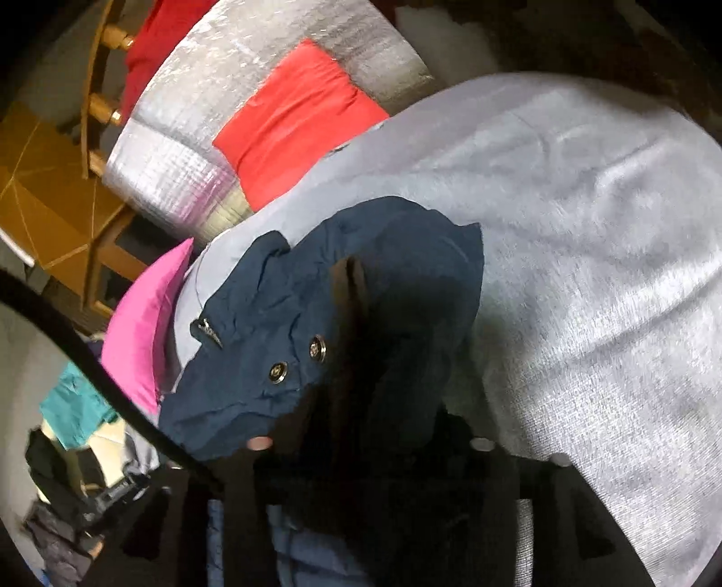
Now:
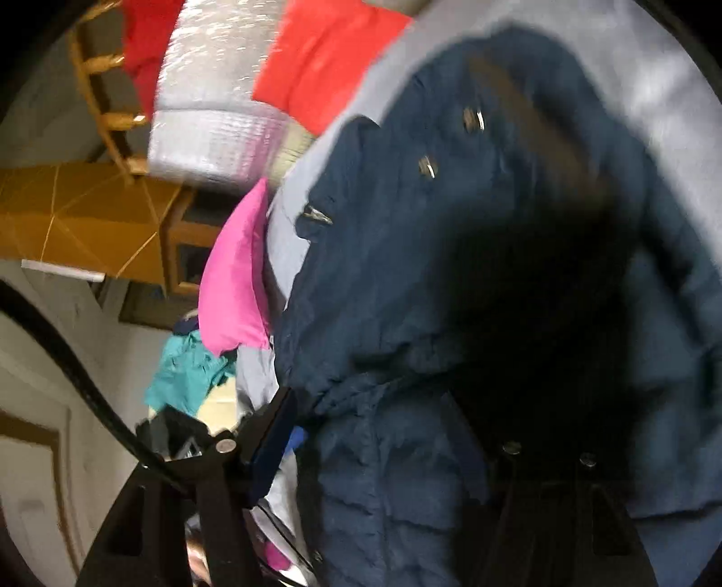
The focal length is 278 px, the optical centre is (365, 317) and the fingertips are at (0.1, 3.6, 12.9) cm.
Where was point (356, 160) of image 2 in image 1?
[250, 297]
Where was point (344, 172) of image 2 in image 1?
[238, 303]
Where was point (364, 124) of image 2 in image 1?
[274, 250]
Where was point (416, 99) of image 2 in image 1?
[316, 257]
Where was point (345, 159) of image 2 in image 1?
[245, 285]
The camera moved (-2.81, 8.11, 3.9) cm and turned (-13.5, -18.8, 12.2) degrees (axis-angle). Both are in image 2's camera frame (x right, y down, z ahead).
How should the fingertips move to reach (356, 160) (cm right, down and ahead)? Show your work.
Same point in image 1: (250, 297)
Lens distortion: too large to triangulate
Estimated depth ≈ 24.4 cm
Right of the camera ≈ -0.9 cm
Down from the camera ≈ -15.6 cm
From the fingertips = (right, down, depth) − fingertips = (-0.9, -15.6, 24.4) − (0.1, 3.6, 12.9) = (-1.0, -19.2, 11.5) cm
Would closing now pinch that exact spot? no
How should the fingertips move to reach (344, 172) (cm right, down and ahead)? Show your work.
Same point in image 1: (238, 303)
Lens distortion: too large to triangulate
Estimated depth ≈ 25.4 cm
Right of the camera ≈ -2.2 cm
Down from the camera ≈ -14.7 cm
From the fingertips = (right, down, depth) − fingertips = (-2.2, -14.7, 25.4) − (0.1, 3.6, 12.9) = (-2.3, -18.3, 12.5) cm
Would closing now pinch that exact spot? no
